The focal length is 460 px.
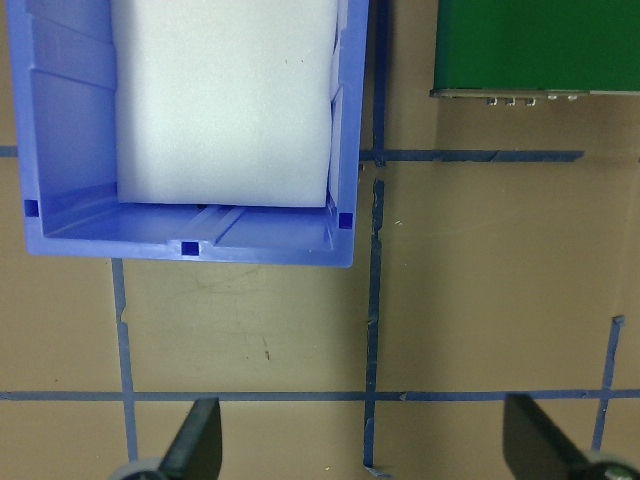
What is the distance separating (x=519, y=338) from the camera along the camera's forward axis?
45.2 centimetres

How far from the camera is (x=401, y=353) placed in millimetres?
454

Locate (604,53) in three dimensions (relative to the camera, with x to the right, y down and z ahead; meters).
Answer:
(0.200, -0.133, 0.328)

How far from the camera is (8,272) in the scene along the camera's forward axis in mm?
433

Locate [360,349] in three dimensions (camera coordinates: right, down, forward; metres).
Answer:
(0.036, 0.107, 0.453)

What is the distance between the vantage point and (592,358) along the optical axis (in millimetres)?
457

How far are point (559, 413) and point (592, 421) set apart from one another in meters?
0.037

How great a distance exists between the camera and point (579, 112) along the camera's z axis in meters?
0.404

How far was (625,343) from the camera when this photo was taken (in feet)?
1.488

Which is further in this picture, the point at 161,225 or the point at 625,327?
the point at 625,327

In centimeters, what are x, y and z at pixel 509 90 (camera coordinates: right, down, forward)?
(13.3, -10.8, 33.3)

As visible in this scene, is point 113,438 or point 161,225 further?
point 113,438

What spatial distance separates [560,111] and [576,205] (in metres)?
0.086

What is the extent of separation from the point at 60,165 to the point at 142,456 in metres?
0.329

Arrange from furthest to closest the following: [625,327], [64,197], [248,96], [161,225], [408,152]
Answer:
[625,327], [408,152], [248,96], [161,225], [64,197]

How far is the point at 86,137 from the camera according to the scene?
327mm

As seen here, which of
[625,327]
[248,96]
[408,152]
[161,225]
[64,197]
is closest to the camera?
[64,197]

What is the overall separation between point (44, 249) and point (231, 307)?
189 millimetres

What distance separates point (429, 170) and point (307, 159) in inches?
4.48

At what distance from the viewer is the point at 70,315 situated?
44.4 cm

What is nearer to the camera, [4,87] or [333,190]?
[333,190]

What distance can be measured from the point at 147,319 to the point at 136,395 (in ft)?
0.273

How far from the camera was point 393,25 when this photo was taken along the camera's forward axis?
0.387m
